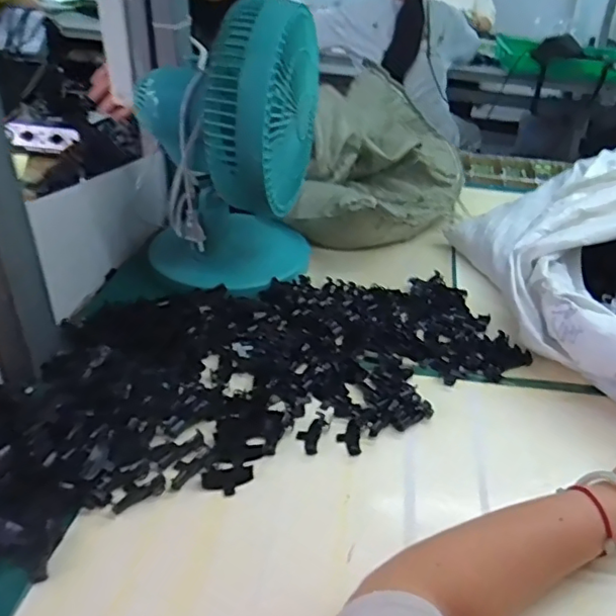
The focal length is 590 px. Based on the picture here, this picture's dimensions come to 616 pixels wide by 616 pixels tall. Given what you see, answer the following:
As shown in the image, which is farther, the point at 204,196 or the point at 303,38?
the point at 204,196

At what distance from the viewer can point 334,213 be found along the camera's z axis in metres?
0.791

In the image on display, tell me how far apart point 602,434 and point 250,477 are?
33.8cm

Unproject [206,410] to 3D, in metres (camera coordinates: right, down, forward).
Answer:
(-0.087, 0.091, 0.566)

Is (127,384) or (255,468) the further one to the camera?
(127,384)

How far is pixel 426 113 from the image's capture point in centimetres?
221.1

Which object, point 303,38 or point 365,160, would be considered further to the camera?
point 365,160

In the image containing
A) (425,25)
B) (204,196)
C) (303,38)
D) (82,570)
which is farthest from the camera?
(425,25)

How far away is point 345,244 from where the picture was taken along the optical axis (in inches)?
32.45

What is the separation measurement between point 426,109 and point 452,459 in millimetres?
1914

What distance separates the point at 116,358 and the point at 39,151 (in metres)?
0.622

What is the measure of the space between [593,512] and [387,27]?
2.235 m

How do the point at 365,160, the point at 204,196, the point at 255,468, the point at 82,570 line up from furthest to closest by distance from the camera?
the point at 365,160 > the point at 204,196 > the point at 255,468 > the point at 82,570

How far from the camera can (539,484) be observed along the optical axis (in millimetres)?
499

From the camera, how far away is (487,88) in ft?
8.725

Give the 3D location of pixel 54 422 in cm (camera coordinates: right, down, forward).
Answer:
(-20.9, 9.5, 55.0)

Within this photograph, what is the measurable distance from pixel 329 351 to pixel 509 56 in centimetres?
234.4

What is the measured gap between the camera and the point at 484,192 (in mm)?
1066

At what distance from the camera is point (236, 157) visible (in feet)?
1.969

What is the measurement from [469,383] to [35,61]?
0.839 meters

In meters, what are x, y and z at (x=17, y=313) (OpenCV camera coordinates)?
(-0.250, 0.002, 0.573)

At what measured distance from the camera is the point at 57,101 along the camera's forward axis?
1.119 m

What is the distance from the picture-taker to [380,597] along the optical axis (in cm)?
33.2
